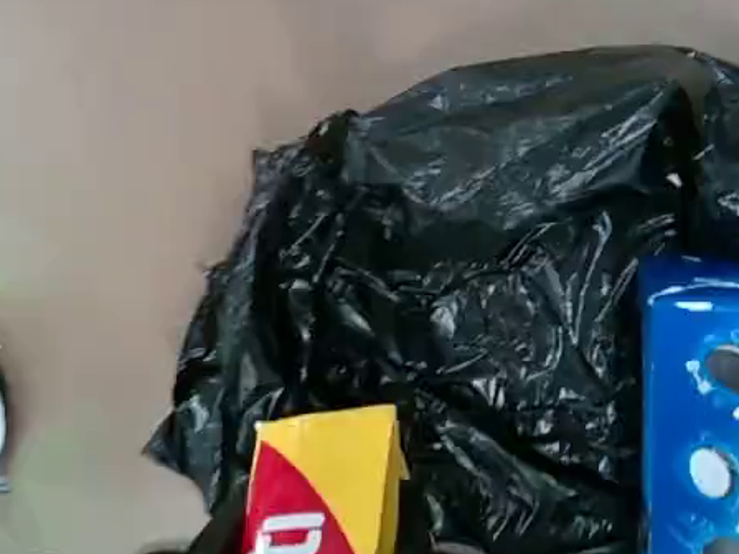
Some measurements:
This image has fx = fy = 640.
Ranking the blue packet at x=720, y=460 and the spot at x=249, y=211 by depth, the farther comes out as the spot at x=249, y=211.
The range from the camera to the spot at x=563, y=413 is 12.6 inches.
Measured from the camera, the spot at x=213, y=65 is 13.5 inches away.
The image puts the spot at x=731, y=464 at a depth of 9.5 inches.
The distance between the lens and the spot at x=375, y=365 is 13.8 inches.
